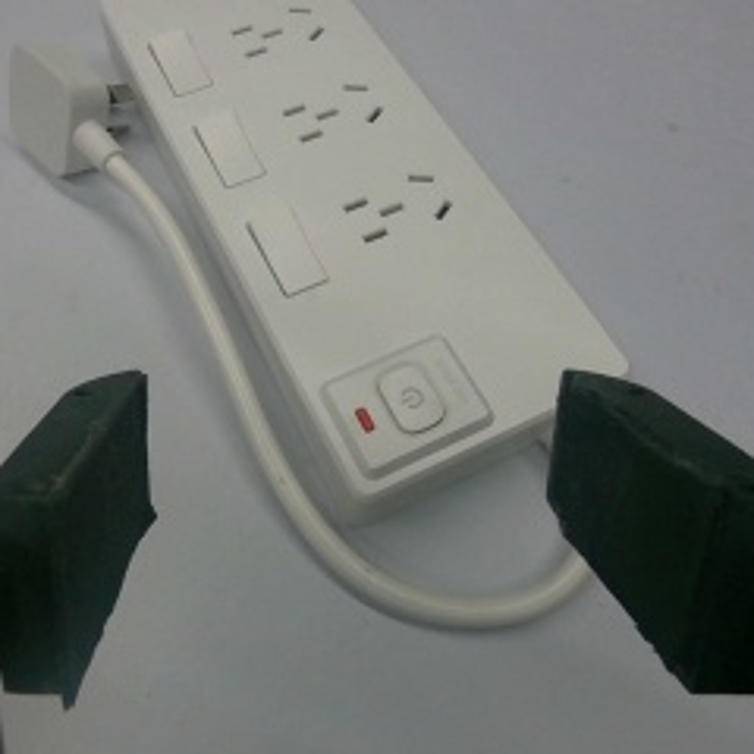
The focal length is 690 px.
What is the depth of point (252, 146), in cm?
22.0
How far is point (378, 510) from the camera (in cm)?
18.2
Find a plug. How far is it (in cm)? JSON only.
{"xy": [64, 98], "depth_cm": 21.9}
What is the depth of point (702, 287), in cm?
22.4
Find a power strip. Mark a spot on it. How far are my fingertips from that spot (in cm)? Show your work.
Where the fingertips would meet: at (342, 416), depth ≈ 11.2 cm
Power strip: at (419, 322), depth ≈ 19.1 cm
Ahead = object depth − fingertip depth = 19.1 − 11.2 = 7.9 cm
Right of the fingertips ≈ 2.8 cm
Down from the fingertips ≈ -2.2 cm
Straight-line distance = √(ahead² + right² + down²) = √(7.9² + 2.8² + (-2.2)²) = 8.7 cm
